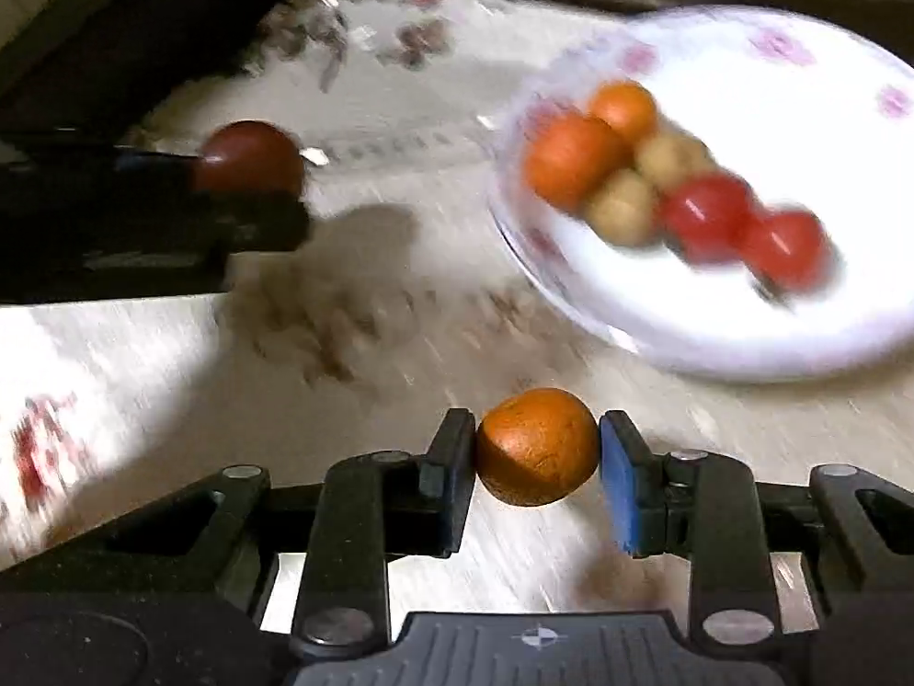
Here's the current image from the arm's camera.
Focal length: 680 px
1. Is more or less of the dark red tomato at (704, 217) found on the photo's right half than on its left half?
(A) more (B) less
(A) more
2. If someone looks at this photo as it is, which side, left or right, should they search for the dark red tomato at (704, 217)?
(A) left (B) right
(B) right
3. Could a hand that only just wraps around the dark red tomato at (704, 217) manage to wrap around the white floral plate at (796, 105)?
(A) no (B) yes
(A) no
